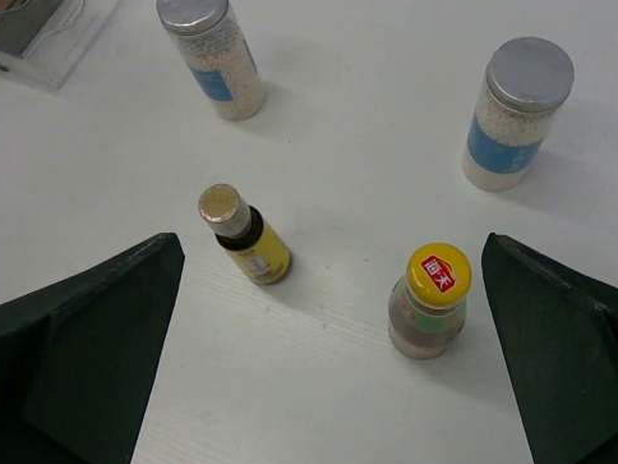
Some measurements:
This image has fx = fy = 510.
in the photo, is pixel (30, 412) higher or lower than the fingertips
Pixel (30, 412) is lower in the photo.
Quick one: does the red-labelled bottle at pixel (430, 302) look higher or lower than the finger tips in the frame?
In the frame, the red-labelled bottle at pixel (430, 302) appears lower than the finger tips.
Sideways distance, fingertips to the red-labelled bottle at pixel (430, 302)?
Estimate: 2.0 inches right.
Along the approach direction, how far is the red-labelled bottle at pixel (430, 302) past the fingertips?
About 1.3 inches, forward only.
